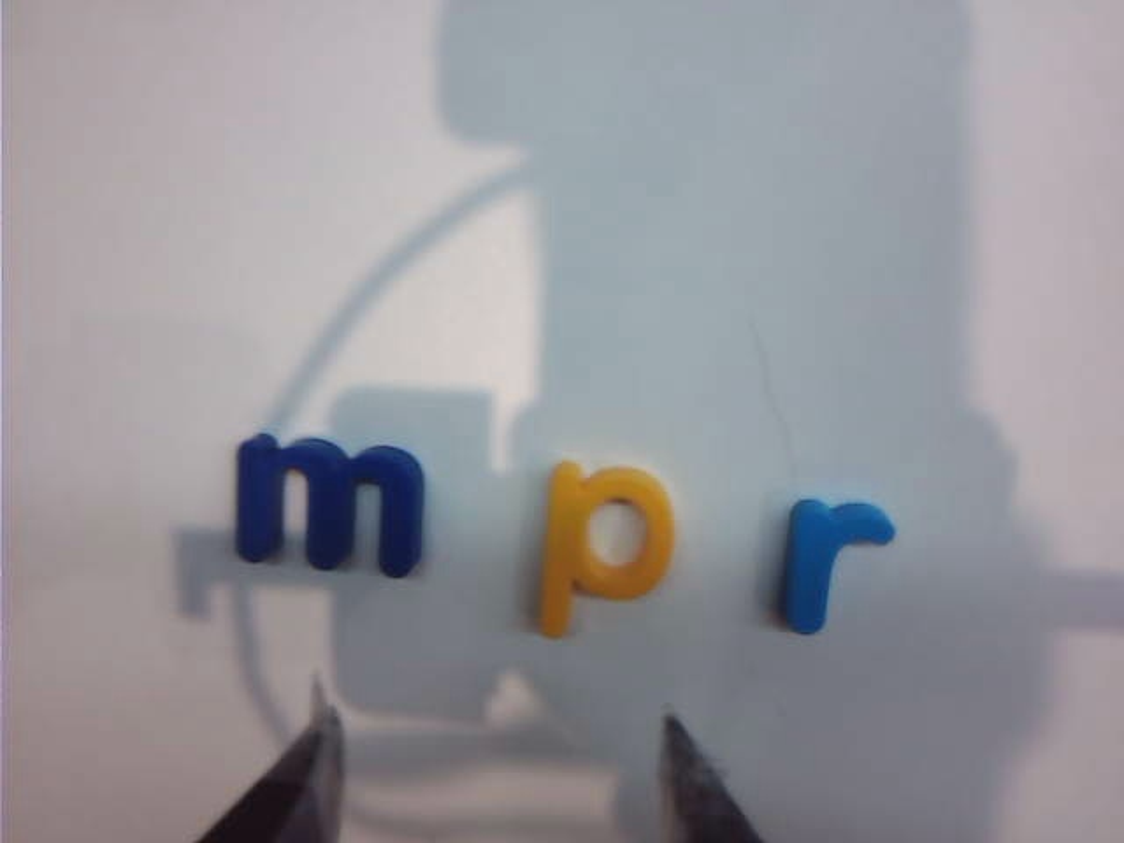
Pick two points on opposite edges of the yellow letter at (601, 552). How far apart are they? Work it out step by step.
Physical size ≈ 2.2 cm
Opposite edges: (546, 548), (669, 558)
Size in pixels = sqrt((669 - 546)^2 + (558 - 548)^2) = 123 px
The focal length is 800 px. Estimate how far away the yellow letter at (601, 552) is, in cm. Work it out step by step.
Depth = focal length * physical size / size in pixels = 800 * 2.2 / 123 = 14.3 cm
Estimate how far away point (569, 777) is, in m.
0.156
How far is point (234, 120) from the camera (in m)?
0.139
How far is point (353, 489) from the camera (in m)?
0.145
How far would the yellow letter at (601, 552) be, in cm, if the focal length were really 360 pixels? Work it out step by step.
Depth = focal length * physical size / size in pixels = 360 * 2.2 / 123 = 6.4 cm
